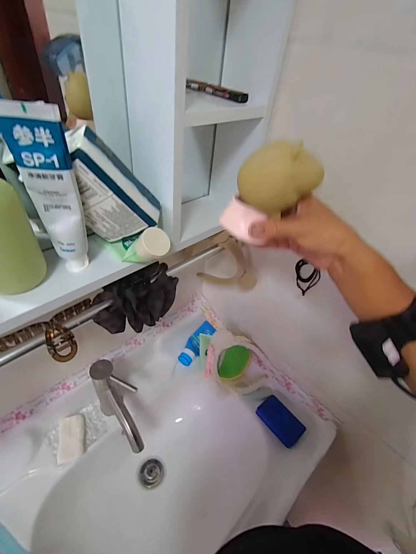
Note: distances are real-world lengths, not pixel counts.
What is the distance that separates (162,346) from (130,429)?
0.770 feet

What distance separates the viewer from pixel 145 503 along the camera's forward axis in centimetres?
64.2

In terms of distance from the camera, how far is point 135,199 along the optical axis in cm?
34.2

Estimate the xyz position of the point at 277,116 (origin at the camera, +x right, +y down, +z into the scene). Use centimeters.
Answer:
(11.0, -25.3, 42.2)

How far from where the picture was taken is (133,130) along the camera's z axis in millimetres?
380

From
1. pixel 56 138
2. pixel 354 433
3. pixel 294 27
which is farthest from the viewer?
pixel 354 433

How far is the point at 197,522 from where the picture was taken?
642mm

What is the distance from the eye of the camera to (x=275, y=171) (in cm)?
28.1

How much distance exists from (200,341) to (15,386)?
466 mm

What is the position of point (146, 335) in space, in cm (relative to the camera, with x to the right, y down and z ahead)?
(-16.2, 15.5, 70.6)

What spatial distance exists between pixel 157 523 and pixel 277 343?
0.513 metres

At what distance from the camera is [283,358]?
71.3 cm

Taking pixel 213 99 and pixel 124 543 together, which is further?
pixel 124 543

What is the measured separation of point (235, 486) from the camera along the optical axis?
676 millimetres

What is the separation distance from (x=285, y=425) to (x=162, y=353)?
1.155ft

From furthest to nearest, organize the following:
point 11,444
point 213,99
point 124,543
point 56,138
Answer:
point 124,543 > point 11,444 > point 213,99 > point 56,138

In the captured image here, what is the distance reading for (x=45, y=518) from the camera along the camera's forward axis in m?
0.513

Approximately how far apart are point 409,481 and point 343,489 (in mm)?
273

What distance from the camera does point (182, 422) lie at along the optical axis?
724 millimetres

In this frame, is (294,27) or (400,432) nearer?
(294,27)

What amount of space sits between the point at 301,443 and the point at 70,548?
51.9 cm

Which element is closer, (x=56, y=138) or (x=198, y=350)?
(x=56, y=138)

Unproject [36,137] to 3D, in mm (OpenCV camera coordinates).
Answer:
(-163, -133, 255)
